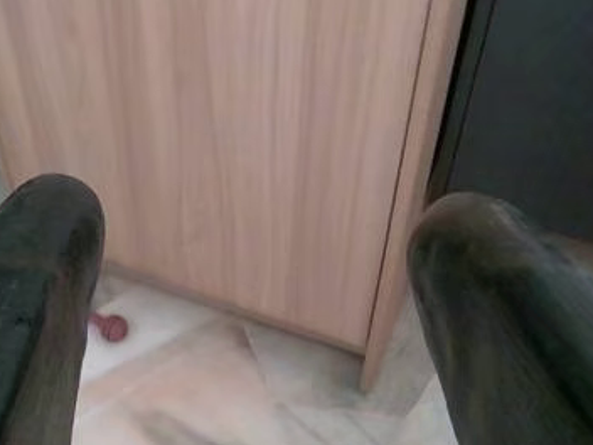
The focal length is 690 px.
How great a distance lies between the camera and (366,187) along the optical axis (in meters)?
0.75

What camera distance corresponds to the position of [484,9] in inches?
29.61

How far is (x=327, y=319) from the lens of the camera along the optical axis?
0.91m

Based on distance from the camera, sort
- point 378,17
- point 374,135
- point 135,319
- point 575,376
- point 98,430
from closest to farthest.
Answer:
1. point 575,376
2. point 378,17
3. point 374,135
4. point 98,430
5. point 135,319

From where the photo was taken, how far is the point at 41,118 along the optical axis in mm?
860

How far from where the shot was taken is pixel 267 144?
757 mm

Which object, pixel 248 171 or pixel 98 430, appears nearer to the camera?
pixel 248 171

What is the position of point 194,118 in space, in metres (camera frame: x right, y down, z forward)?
(-0.116, -0.118, 0.769)

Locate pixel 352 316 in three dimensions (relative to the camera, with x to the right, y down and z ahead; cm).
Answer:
(6.9, 11.7, 88.6)

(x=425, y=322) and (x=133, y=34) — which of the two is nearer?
(x=425, y=322)

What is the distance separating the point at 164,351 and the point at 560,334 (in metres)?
0.97

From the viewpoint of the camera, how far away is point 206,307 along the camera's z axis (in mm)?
1071

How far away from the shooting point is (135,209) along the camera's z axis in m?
0.91

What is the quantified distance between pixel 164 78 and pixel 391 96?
25.4 centimetres

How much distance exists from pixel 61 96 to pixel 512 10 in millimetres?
528

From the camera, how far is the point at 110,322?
1.00 metres

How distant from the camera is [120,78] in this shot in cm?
77.0

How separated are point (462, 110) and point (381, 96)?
0.20 m

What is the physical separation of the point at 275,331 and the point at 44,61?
0.52m

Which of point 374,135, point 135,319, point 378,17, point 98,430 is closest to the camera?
point 378,17

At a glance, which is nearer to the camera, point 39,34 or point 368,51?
point 368,51

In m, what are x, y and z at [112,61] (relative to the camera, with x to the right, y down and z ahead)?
(-0.210, -0.184, 0.757)

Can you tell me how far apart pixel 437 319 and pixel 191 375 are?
0.92m
